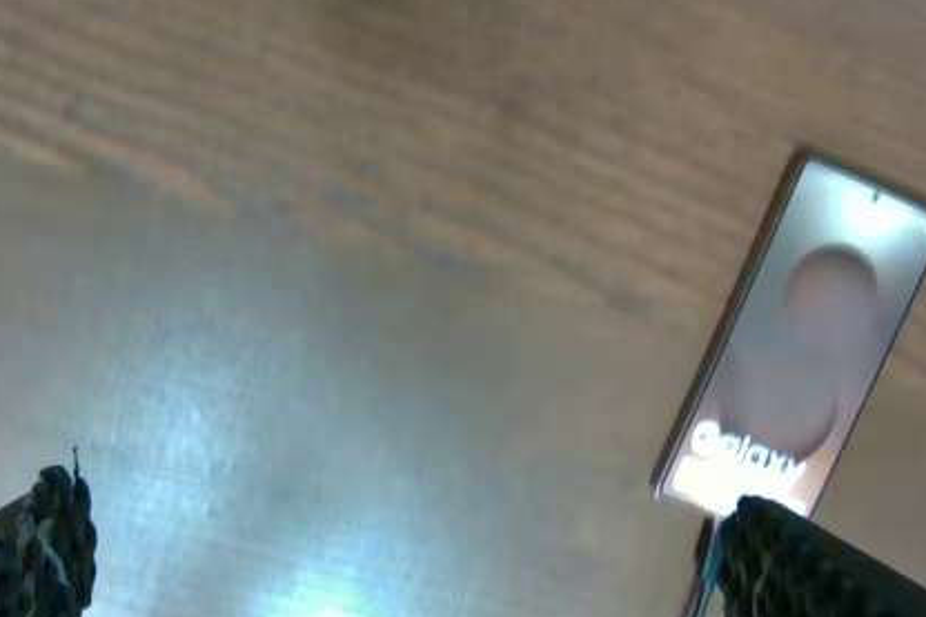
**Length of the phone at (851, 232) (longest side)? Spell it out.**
sixteen centimetres

